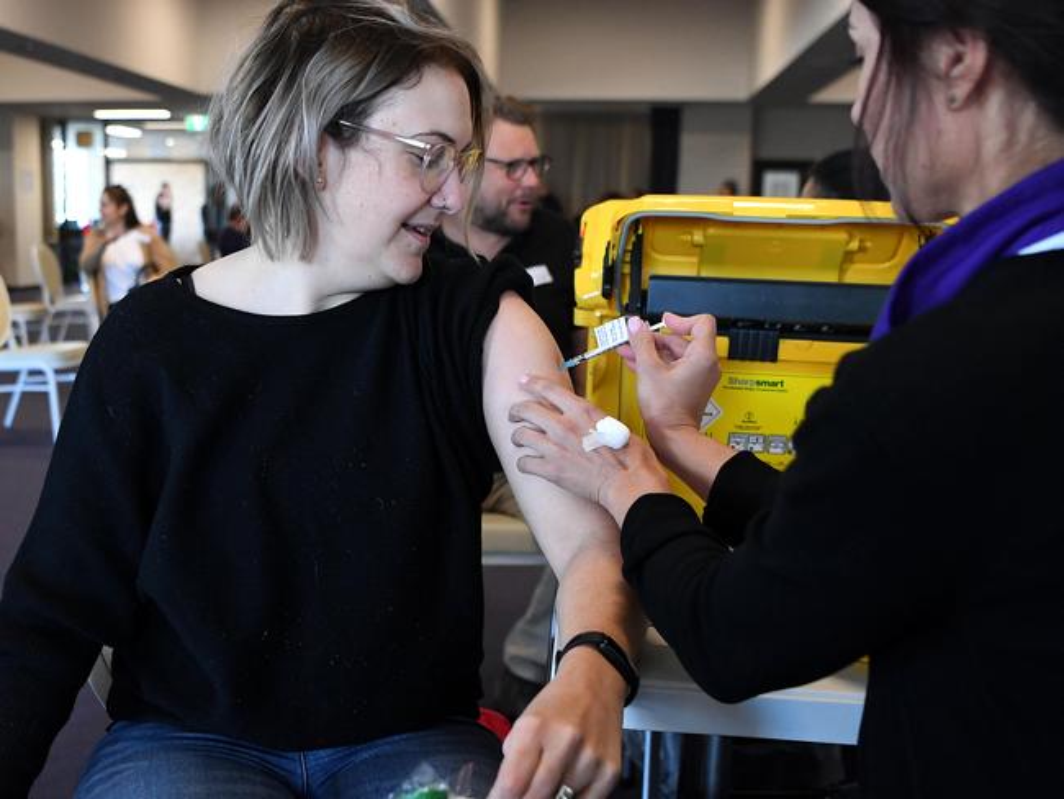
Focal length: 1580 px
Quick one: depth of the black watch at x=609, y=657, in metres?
1.280 m
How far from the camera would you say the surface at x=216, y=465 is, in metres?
1.432 m
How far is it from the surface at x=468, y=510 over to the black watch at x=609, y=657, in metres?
0.240 m
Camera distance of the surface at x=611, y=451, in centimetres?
134.4 cm
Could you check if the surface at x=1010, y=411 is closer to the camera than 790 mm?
no
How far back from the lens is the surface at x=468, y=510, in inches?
57.4 in
